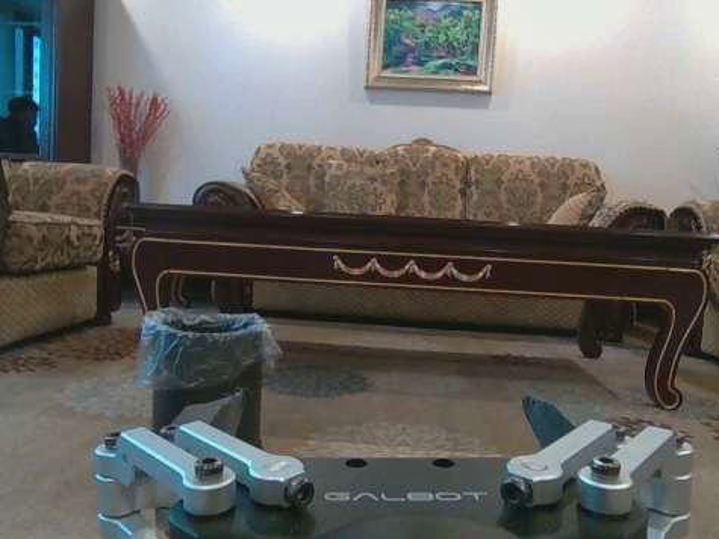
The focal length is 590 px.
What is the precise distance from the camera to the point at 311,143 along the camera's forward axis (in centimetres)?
382.4

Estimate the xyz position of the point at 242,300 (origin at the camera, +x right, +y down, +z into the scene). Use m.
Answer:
(-0.572, 0.152, 2.910)

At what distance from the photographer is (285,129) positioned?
3829 millimetres

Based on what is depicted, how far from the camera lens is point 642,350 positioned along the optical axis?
2.597 m

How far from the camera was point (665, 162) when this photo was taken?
3.680 m

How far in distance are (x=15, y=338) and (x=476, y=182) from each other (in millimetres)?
2492

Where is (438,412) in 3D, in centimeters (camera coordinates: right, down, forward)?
(20.7, 37.7, 156.4)

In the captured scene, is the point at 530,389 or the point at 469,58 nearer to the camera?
the point at 530,389

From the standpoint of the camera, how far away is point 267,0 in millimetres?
3787

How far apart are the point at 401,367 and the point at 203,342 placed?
3.537ft

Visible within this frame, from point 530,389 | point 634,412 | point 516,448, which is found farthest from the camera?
point 530,389

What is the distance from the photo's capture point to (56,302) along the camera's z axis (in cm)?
211.8

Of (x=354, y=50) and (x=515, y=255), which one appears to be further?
(x=354, y=50)

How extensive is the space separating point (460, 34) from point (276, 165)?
4.685 ft

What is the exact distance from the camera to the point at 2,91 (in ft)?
11.739

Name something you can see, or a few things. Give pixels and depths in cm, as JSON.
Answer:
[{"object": "table", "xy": [407, 246], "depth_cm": 172.4}, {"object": "trash bin", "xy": [205, 364], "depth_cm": 111.5}]

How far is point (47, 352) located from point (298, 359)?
0.843m

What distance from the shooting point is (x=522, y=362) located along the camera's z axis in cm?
226.8
